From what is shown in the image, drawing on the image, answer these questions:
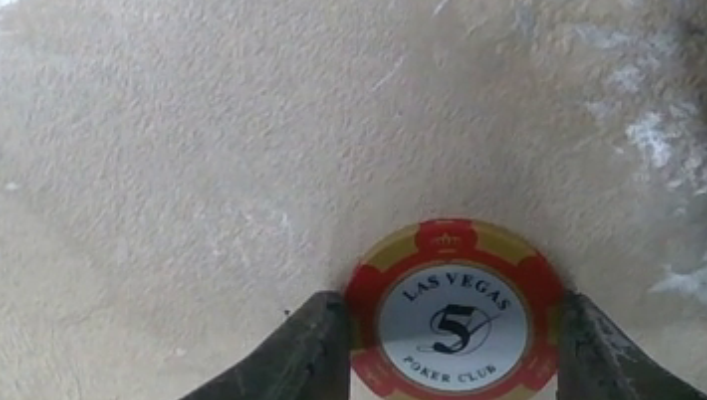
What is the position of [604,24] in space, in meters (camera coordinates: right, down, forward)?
(0.038, -0.027, 0.127)

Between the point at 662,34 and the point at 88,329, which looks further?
the point at 88,329

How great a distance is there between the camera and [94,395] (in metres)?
0.17

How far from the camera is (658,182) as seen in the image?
137 mm

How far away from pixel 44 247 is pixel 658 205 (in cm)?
10.5

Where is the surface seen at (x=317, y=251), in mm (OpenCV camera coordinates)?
(-6, 9, 150)

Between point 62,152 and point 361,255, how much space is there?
0.05 m

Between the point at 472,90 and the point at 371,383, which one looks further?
the point at 371,383

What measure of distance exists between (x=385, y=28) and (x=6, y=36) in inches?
2.33

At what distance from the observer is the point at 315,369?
109 millimetres

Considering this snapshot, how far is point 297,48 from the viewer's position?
0.14 meters

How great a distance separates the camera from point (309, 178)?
14.5 centimetres

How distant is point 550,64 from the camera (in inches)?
5.16

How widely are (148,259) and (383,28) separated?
5.8 cm

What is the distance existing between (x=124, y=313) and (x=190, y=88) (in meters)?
0.04

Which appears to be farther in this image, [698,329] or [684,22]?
[698,329]

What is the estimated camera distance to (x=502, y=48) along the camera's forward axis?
13.1 cm

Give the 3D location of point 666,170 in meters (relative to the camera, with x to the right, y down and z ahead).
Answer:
(0.051, -0.005, 0.135)

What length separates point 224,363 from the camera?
6.40 inches

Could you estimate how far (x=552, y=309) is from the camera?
146 millimetres

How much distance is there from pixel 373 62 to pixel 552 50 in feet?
0.09
